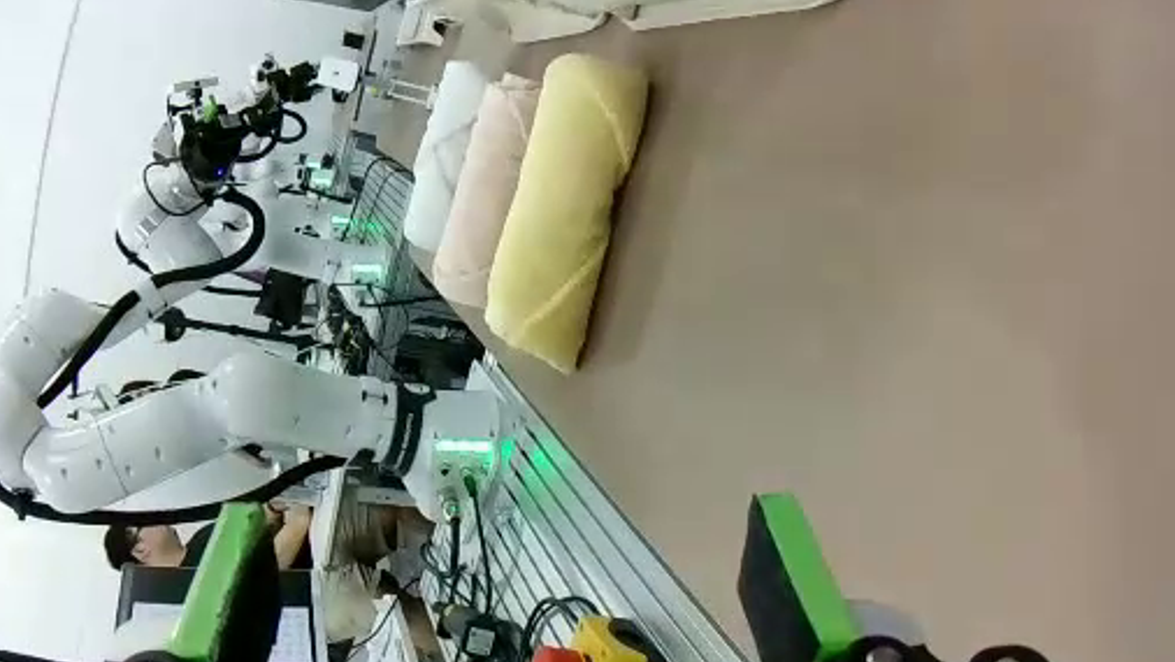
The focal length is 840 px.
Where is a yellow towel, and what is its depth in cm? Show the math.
Location: (588, 119)
Edges: (526, 351), (603, 62)
Span in the image = √((603 - 526)² + (351 - 62)²) = 299 px
True span ≈ 21.1 cm
Distance = focal length × true span / span in the image = 840 × 21.1 / 299 = 59.3 cm
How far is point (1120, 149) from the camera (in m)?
0.240
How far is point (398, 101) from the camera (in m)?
2.708
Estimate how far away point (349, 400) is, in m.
1.067
